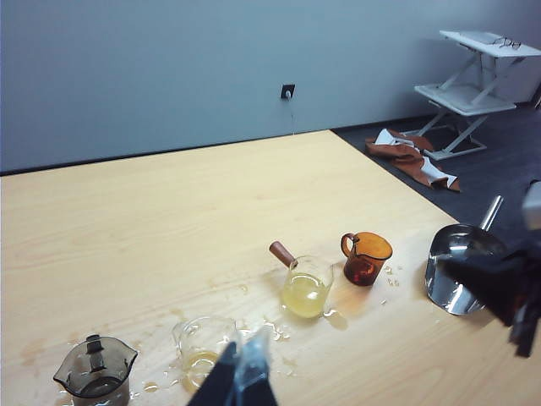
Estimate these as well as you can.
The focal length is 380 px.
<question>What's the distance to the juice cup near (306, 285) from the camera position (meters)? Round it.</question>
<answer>0.51 m</answer>
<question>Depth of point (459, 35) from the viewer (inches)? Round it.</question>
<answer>106 in</answer>
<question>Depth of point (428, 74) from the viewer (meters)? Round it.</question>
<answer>2.97 m</answer>
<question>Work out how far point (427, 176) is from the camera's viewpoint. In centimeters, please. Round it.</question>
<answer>247 cm</answer>
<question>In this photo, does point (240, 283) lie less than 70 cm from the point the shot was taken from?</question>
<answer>yes</answer>
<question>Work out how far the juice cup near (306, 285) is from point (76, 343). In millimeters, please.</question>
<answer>276 mm</answer>
